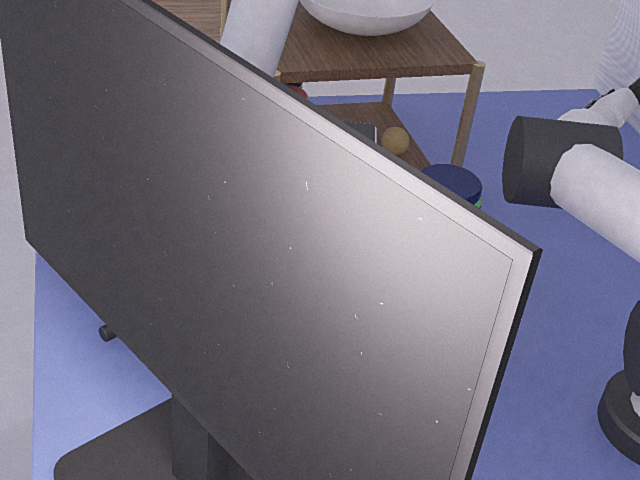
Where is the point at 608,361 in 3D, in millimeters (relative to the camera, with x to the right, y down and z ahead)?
(342, 144, 1065)

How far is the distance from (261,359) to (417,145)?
32.20 inches

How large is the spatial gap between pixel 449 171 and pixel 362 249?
601 mm

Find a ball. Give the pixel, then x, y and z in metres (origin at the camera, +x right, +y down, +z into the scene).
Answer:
(395, 140), at (0.112, -0.147, 1.332)

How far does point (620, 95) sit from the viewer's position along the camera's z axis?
1097mm

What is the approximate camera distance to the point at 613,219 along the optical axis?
0.895 m

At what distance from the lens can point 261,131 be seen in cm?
53.4

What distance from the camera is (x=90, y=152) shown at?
0.726 m

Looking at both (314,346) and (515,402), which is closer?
(314,346)

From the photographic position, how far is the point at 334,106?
1466 millimetres

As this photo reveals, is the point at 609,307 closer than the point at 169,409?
No

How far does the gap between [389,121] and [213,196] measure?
0.876 metres

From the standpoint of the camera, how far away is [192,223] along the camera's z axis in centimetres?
63.8

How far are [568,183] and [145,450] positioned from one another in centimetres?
51.5

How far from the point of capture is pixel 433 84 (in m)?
3.392

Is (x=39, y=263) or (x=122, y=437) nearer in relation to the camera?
(x=122, y=437)

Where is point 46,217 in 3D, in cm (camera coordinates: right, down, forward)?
(-25.9, -2.1, 85.1)

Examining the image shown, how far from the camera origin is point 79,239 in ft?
2.650
